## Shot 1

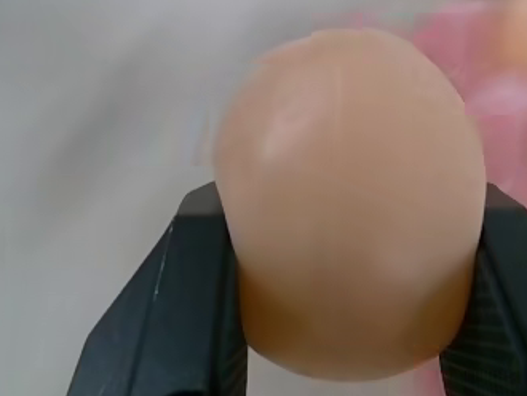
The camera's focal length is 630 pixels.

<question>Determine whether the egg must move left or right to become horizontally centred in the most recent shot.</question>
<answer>left</answer>
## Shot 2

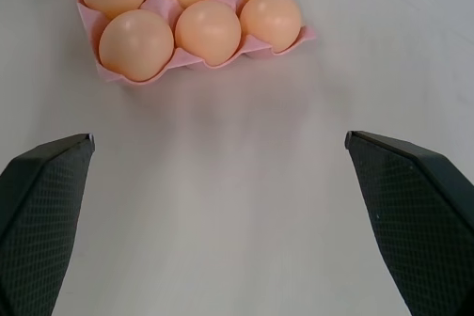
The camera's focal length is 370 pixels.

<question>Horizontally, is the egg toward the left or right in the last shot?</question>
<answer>left</answer>
